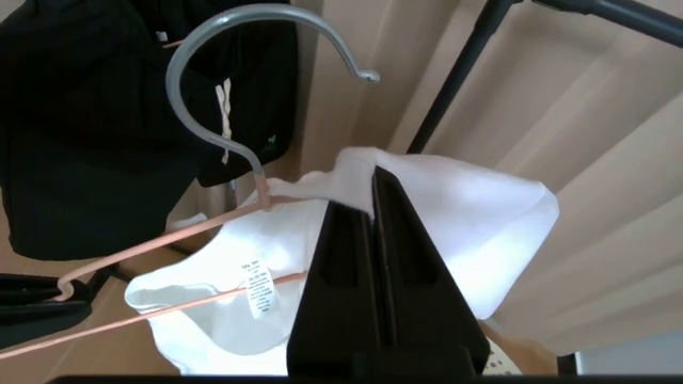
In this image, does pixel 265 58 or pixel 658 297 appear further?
pixel 658 297

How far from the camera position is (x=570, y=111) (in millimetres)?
597

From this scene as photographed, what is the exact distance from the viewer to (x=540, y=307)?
1145mm

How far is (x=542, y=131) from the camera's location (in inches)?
25.39

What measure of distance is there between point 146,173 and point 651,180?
0.927 m

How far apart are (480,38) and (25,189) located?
22.88 inches

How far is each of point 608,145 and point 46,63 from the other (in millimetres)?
853

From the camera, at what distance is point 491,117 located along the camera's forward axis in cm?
65.8

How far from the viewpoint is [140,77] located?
0.443 metres

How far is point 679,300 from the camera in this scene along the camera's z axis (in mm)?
893

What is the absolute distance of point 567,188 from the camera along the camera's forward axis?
2.403 feet

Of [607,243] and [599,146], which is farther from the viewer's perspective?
[607,243]

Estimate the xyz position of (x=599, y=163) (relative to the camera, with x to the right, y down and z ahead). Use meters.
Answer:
(0.502, -0.055, 0.659)

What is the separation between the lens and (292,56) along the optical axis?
65.3 centimetres

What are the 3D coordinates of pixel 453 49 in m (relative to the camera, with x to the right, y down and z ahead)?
(0.187, -0.237, 0.568)

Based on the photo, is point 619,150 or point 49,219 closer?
point 49,219

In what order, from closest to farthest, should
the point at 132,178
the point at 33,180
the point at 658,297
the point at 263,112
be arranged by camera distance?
the point at 33,180
the point at 132,178
the point at 263,112
the point at 658,297

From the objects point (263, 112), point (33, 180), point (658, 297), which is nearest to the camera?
point (33, 180)

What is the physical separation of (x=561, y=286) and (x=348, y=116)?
830 millimetres

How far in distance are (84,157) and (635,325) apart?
1438 mm

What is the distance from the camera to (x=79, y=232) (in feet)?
1.819

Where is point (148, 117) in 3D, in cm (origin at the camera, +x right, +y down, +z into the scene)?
(-27.6, -10.7, 49.2)

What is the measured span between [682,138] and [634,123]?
80 mm
